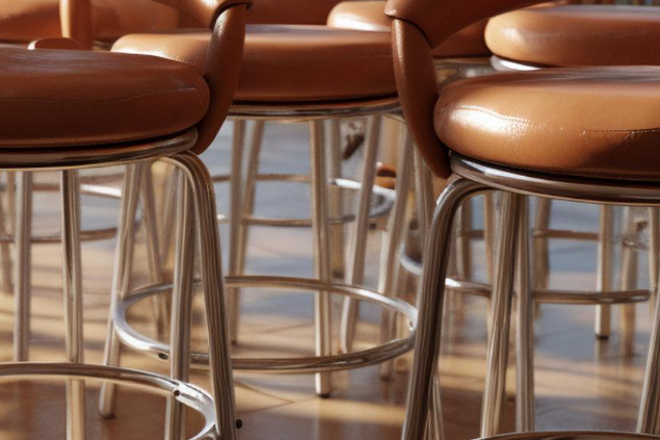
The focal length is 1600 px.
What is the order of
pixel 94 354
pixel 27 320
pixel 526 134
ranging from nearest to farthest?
pixel 526 134
pixel 27 320
pixel 94 354

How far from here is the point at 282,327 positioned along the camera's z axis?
11.8ft

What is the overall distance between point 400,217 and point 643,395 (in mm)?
950

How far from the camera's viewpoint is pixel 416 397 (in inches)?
72.0

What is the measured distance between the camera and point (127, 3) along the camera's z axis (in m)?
3.32

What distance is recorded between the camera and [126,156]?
1865mm

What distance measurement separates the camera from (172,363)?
7.32 feet

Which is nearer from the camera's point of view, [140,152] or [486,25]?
[140,152]

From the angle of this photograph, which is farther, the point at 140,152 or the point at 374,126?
the point at 374,126

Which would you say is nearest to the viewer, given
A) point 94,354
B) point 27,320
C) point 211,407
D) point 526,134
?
point 526,134

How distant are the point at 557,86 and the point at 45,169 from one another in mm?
575

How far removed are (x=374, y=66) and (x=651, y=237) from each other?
93cm

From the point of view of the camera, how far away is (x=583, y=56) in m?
2.76

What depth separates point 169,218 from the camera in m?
3.65

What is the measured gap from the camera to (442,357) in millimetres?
3354

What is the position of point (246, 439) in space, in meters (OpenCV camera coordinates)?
(-0.15, 0.39, 2.83)

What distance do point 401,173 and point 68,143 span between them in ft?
4.30

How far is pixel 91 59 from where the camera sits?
2.01 m

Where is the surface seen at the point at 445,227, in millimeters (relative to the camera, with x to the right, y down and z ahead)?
(127, 8, 1783)

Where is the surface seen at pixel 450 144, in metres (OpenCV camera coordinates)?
(0.13, -0.08, 1.79)

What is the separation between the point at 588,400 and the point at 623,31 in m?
0.74

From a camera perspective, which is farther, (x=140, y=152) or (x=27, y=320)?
(x=27, y=320)

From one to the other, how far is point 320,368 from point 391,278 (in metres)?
0.75
